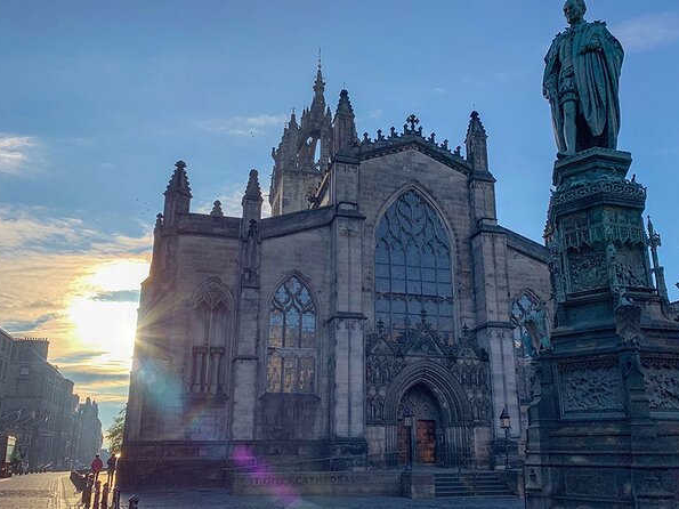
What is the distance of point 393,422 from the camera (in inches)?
1040

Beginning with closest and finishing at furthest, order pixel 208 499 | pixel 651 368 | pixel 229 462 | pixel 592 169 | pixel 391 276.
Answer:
pixel 651 368, pixel 592 169, pixel 208 499, pixel 229 462, pixel 391 276

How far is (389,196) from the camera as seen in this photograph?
1198 inches

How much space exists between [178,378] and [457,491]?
1245 cm

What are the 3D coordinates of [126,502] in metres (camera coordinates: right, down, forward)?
(-6.64, 7.73, 18.41)

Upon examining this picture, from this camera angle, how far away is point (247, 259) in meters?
27.3

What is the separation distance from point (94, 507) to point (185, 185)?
16718 mm

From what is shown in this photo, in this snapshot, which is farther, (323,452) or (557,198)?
(323,452)

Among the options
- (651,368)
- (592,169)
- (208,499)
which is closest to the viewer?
(651,368)

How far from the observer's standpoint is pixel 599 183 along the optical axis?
879 centimetres

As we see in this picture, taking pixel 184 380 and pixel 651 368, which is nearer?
pixel 651 368

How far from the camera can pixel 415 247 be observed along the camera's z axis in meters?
30.4

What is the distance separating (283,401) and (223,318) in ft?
15.2

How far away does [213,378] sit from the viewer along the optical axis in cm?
2607

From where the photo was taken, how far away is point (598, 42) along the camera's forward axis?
9.42 m

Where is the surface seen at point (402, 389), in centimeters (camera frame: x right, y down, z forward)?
(288, 621, 2681)

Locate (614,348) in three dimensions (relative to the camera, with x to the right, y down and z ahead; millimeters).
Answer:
(3688, 1263, 7754)

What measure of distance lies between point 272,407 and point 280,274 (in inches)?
243

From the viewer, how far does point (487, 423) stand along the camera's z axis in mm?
27444

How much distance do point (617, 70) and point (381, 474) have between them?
16.7m

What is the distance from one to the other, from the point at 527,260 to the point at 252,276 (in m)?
14.8

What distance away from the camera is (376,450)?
25.9m
